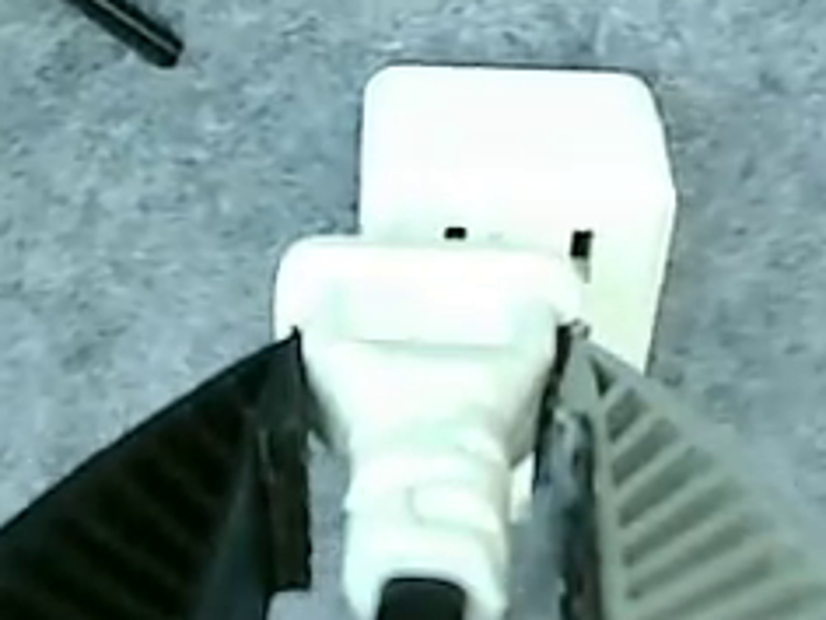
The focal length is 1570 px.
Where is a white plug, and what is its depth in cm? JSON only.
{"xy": [411, 317], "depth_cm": 14.0}
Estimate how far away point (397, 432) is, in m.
0.129
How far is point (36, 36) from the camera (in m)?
0.163
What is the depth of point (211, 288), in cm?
17.9
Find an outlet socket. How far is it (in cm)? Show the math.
Position in the image: (509, 152)
Endpoints: (358, 199), (672, 221)
Apparent span = sqrt((672 - 358)^2 + (221 - 199)^2) = 315 px
Actual span: about 3.0 cm
Distance = focal length * actual span / apparent span = 1570 * 3.0 / 315 = 15.0 cm
